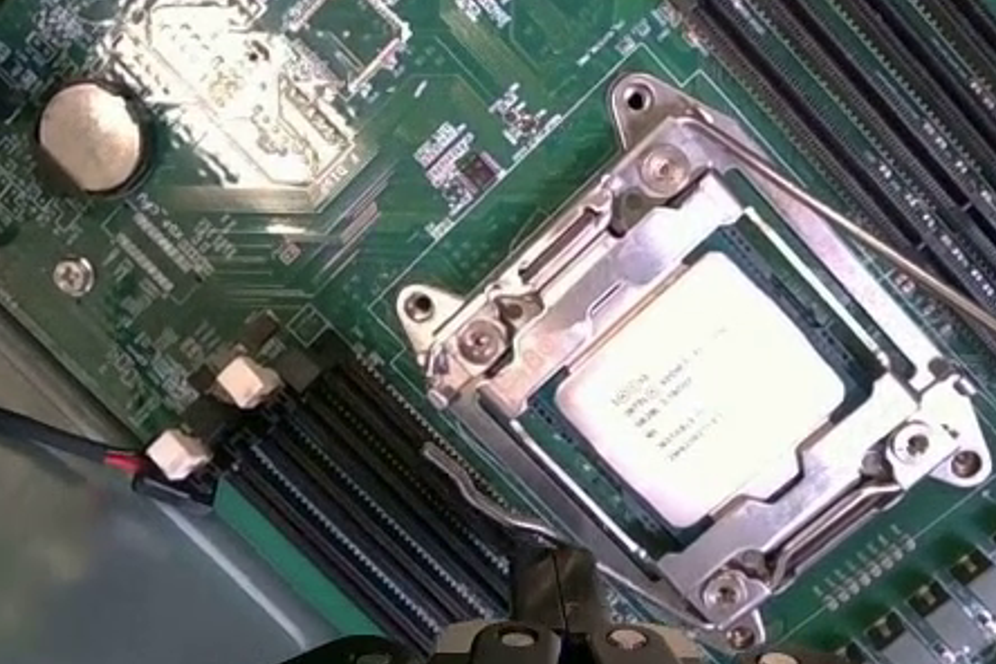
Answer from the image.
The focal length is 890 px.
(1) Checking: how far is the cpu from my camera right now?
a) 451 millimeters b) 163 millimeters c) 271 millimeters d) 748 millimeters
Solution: b) 163 millimeters
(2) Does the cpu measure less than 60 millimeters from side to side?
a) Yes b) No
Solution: a) Yes
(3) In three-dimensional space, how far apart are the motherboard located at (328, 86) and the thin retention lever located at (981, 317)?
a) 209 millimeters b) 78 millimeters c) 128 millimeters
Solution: c) 128 millimeters
